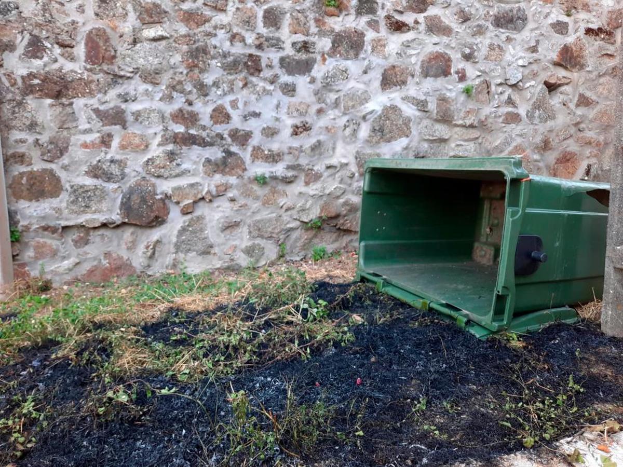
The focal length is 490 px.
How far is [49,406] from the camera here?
1.95 m

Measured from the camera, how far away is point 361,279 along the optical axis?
11.6ft

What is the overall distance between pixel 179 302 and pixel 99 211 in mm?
1006

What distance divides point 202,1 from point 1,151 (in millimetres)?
1751

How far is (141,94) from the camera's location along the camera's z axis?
3.58 meters

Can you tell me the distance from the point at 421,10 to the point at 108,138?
2.78 meters

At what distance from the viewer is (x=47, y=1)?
131 inches

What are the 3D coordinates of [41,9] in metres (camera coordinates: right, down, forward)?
(-1.82, -1.51, 3.30)

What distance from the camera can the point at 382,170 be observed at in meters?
3.46

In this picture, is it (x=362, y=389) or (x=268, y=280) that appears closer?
(x=362, y=389)

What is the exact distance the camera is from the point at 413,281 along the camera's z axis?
3244 mm

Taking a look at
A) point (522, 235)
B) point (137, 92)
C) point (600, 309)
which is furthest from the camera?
point (137, 92)

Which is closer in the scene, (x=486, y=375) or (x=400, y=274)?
(x=486, y=375)

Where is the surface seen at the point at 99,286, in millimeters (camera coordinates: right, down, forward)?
(-1546, 384, 3582)

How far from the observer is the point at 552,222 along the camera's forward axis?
2.58 m

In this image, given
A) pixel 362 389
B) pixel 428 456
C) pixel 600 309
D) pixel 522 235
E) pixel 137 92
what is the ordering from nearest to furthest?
1. pixel 428 456
2. pixel 362 389
3. pixel 522 235
4. pixel 600 309
5. pixel 137 92

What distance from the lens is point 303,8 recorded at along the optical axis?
3914mm

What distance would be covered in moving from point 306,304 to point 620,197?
5.80 ft

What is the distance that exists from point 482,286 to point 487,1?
2699 mm

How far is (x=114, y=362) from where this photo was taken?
7.39 feet

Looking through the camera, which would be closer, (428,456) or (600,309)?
(428,456)

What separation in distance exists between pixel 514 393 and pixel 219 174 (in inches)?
102

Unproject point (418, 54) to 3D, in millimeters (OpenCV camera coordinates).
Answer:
(917, -1542, 4227)
